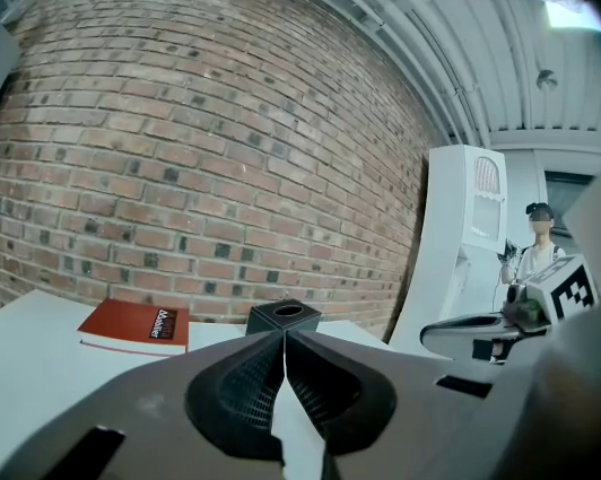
- Looking at this photo, would you say point 151,149 is nearer to the camera than point 376,247?
- yes
- Looking at this photo, would you say point 329,278 is nearer to the camera than point 260,188?
- no
- Looking at this photo, would you say point 261,121 is nearer to the camera than point 137,144?
- no
- What's the distance to point 295,144 from the camera position? Round it.
- 53cm
- how far is point 151,149 from point 261,121 in real life
Round it.
- 32cm
- How far is point 137,144 away from point 295,144? Round it.
- 47cm
- Can you estimate how far point 260,188 is from point 376,247? Round it.
- 64cm
